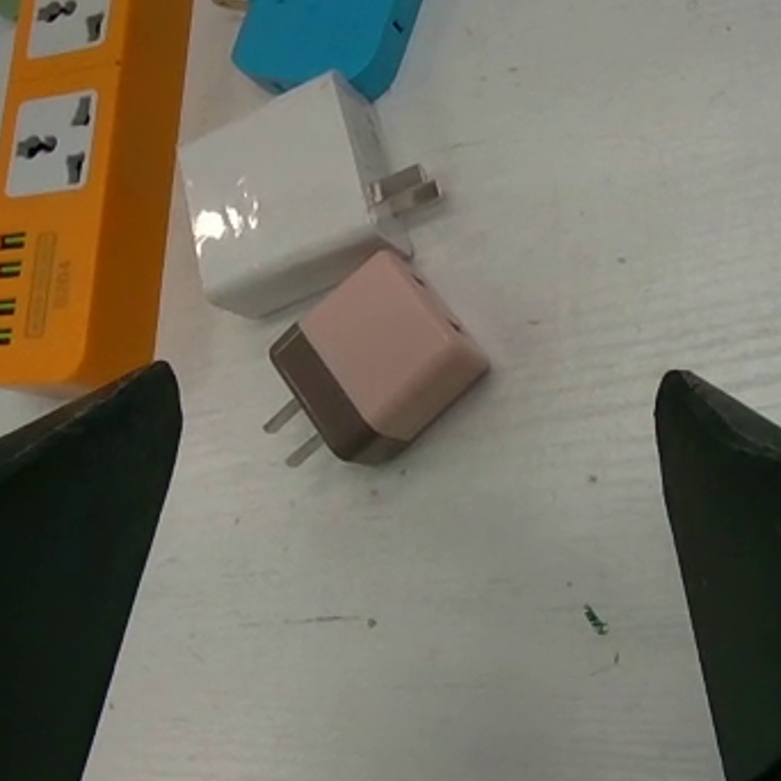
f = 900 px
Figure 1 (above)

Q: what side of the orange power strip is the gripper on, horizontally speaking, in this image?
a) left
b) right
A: b) right
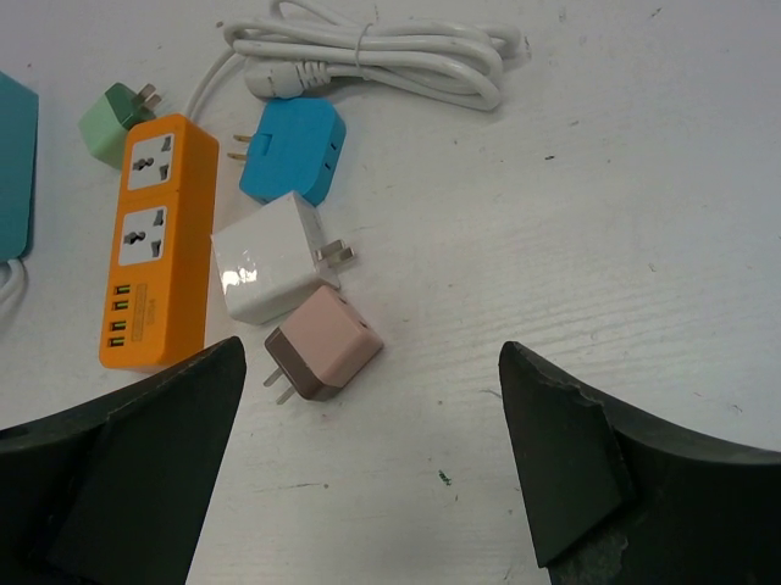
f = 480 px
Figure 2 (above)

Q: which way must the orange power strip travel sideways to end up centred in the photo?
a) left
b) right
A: b) right
